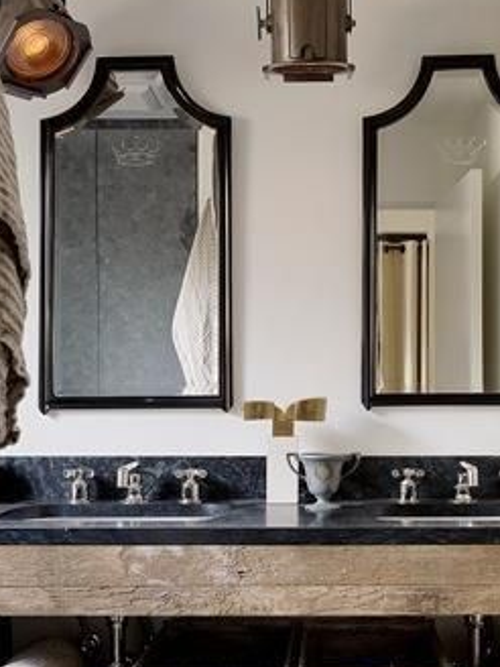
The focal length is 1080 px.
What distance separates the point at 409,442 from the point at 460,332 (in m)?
0.30

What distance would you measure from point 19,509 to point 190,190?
87cm

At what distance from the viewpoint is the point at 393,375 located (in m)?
2.65

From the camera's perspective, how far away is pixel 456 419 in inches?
104

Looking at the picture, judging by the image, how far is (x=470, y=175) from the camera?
2.67m

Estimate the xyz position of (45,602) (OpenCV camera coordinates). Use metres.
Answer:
(-0.40, 0.53, 2.13)

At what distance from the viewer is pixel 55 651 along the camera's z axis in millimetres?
2376

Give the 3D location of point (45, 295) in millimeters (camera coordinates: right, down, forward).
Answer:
(-503, -91, 2748)

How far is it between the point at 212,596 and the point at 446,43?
149cm

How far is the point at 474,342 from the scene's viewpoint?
2640 mm

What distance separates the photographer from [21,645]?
2683mm

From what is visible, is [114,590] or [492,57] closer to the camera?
[114,590]

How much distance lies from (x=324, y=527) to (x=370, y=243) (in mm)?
845

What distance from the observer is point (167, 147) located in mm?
2743

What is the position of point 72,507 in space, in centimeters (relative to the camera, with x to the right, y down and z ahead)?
(-43, 42, 266)

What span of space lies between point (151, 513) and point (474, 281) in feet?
3.17

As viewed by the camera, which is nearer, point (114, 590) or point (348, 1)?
point (114, 590)

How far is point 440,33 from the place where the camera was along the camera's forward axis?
107 inches

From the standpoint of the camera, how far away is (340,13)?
2.49 m

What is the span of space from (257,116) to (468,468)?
1017 millimetres
